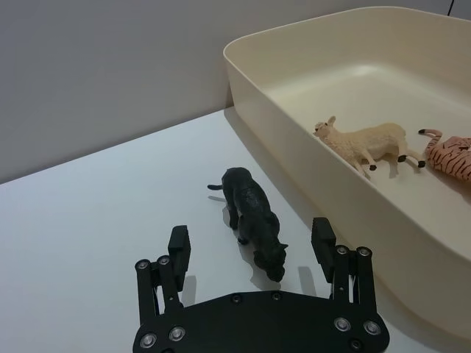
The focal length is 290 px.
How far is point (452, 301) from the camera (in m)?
0.132
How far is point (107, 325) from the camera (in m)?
0.188
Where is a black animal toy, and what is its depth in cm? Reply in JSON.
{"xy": [252, 212], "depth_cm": 18.7}
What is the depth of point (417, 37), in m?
0.348
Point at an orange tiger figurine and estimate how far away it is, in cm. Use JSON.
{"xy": [450, 151], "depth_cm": 23.7}
